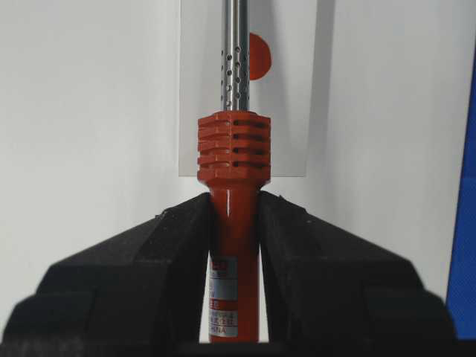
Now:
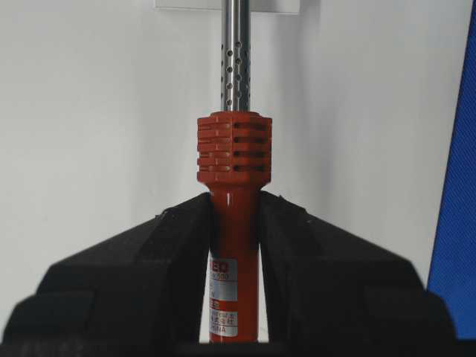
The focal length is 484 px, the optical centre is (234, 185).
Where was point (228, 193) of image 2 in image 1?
moved
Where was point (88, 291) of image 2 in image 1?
on the gripper
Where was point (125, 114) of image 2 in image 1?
hidden
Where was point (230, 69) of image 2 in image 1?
moved
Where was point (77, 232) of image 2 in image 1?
out of view
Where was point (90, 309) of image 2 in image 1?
on the gripper
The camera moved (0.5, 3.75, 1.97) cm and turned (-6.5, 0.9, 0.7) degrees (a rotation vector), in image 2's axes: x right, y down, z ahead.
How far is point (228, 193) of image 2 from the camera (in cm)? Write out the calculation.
In image 1: it moved, so can't triangulate
Depth by eye ≈ 15.2 cm
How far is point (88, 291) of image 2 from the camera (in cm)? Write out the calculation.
In image 1: it moves with the camera, so can't triangulate
Depth by eye ≈ 7.5 cm
